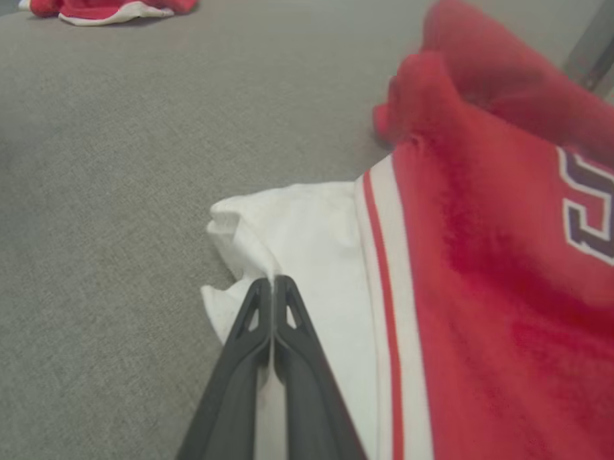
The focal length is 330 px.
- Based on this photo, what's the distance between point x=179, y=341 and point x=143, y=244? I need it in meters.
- Approx. 0.053 m
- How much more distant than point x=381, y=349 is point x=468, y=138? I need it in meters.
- Approx. 0.022 m
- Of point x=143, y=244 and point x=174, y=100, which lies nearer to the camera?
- Point x=143, y=244
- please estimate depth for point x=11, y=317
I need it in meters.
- Approx. 0.125 m
